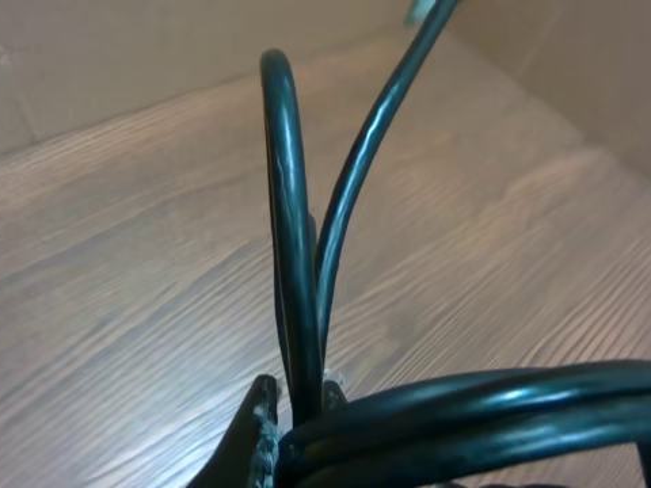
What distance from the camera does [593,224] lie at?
0.64 metres

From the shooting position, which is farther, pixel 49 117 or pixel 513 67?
pixel 513 67

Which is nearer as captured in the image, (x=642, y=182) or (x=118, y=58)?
(x=118, y=58)

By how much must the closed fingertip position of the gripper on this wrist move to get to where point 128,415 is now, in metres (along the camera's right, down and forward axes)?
(-0.169, 0.117, 0.283)

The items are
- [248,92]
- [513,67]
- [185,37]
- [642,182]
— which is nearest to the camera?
[185,37]

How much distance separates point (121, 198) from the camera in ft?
1.65

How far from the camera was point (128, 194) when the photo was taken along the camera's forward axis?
0.51m

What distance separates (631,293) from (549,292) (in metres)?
0.12

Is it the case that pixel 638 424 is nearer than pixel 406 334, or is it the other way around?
pixel 638 424

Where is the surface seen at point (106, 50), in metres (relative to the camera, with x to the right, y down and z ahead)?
(-0.255, -0.225, 0.500)

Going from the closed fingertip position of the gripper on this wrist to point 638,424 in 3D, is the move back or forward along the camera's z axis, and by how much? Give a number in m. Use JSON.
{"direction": "back", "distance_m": 0.027}

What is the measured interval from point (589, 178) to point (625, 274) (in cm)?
17.4

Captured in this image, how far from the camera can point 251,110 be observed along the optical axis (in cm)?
63.0

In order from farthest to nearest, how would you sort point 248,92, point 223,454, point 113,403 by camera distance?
1. point 248,92
2. point 113,403
3. point 223,454

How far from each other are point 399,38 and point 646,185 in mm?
481

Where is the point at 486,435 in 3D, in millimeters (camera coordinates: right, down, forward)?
(23, 28, 65)

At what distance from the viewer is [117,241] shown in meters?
0.47

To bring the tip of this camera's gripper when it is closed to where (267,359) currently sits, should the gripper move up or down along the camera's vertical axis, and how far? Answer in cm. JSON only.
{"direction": "down", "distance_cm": 8.0}

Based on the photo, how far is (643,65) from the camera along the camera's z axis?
0.65m

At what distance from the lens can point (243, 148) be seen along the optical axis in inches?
23.03

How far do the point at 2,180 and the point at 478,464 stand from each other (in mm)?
582

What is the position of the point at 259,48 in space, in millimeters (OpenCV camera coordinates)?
(-99, -292, 652)

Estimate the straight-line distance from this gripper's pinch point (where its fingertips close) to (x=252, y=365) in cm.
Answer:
34.8

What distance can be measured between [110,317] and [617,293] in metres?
0.60

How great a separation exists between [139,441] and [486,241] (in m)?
0.46

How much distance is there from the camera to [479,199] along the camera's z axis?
0.62 m

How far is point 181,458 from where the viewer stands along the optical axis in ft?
1.21
